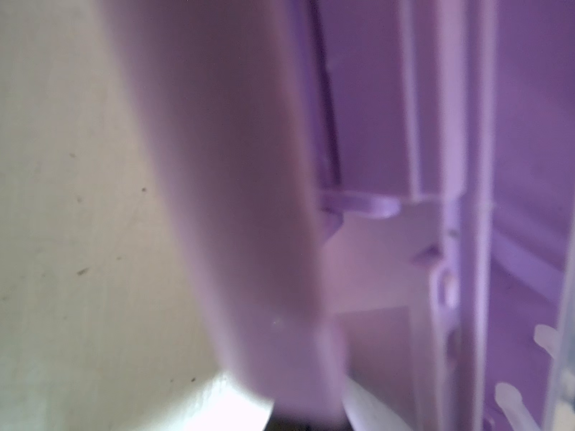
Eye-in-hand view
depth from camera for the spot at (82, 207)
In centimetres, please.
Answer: about 7.0cm
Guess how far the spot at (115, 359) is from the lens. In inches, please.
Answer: about 3.1in
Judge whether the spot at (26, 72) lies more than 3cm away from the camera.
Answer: yep
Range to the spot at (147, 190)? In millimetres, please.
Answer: about 76mm
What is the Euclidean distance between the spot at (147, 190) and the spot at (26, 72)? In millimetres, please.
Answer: about 34mm
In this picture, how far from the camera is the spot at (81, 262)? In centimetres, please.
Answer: about 7.1cm
